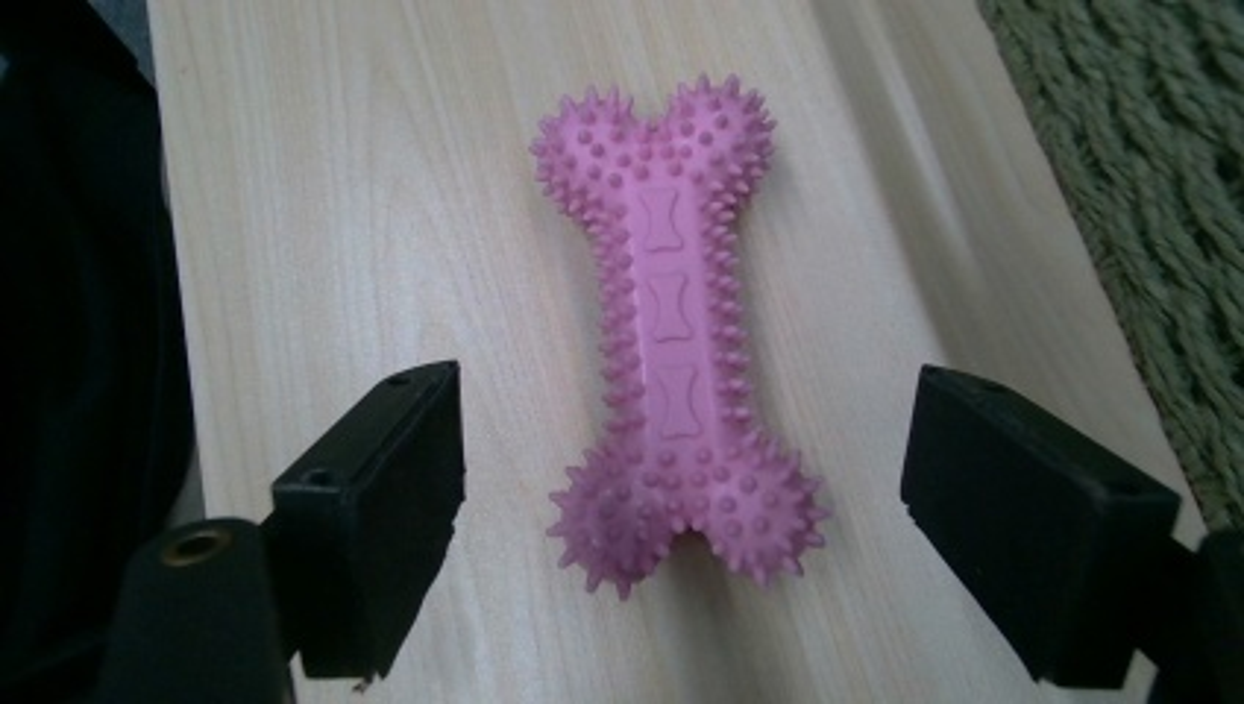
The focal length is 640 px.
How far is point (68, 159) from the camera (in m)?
0.27
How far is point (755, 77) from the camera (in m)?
0.18
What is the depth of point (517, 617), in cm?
15.6
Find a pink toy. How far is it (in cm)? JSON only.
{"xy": [649, 180], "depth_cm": 14.7}
